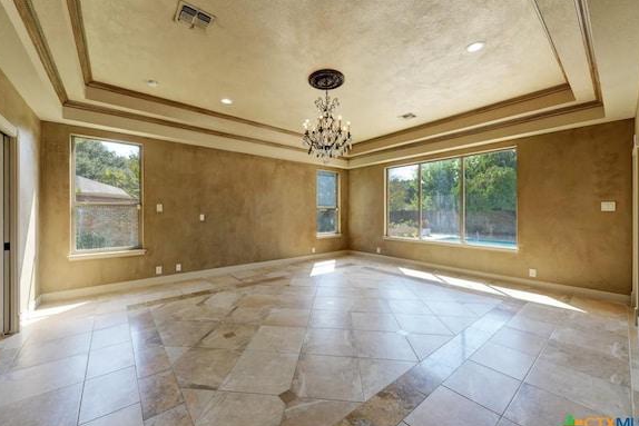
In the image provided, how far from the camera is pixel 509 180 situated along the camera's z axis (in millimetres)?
5035

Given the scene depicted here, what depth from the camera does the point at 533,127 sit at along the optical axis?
4501 mm

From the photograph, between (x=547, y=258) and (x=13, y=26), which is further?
(x=547, y=258)

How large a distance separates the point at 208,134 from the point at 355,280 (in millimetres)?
3922

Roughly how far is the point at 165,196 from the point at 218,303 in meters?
2.25

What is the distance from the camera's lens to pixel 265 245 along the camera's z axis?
618 cm

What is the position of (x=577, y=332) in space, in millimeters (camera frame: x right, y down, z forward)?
(2747, 1278, 3049)

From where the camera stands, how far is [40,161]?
12.0 ft

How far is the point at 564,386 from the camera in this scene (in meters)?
2.14

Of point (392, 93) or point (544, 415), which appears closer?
point (544, 415)

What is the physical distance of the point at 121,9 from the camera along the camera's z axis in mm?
2225

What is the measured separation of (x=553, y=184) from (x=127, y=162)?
22.9ft

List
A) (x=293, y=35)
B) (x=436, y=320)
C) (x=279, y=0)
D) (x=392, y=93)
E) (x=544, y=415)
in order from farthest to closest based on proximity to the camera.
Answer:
(x=392, y=93)
(x=436, y=320)
(x=293, y=35)
(x=279, y=0)
(x=544, y=415)

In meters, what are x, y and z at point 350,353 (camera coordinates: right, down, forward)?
(0.27, 1.30, 2.54)

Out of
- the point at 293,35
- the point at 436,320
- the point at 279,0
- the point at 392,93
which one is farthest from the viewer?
the point at 392,93

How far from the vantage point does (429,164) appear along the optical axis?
630 centimetres

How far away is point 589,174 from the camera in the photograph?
4.23 meters

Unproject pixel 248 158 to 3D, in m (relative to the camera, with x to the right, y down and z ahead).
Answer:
(-1.57, -1.19, 5.85)

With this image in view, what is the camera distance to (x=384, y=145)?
20.7 ft

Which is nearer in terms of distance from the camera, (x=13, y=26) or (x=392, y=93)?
(x=13, y=26)

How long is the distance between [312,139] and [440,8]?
80.3 inches

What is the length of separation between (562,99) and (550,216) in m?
1.80

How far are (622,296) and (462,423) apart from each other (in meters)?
4.02
